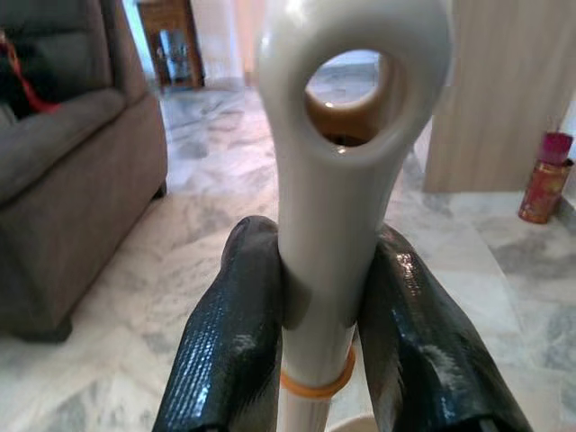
**Question:** how far between the spot at pixel (174, 309) and the broom handle at pixel (333, 207)
A: 728 mm
B: 2911 mm
C: 1155 mm
D: 1834 mm
**Answer:** C

**Question:** Camera-to-broom handle at pixel (333, 207) range?
A: 35 mm
B: 65 mm
**Answer:** B

**Question:** How far does the spot at pixel (312, 274) lie from the point of view of this shot?
A: 13 mm
B: 42 mm
C: 75 mm
D: 23 mm
**Answer:** C

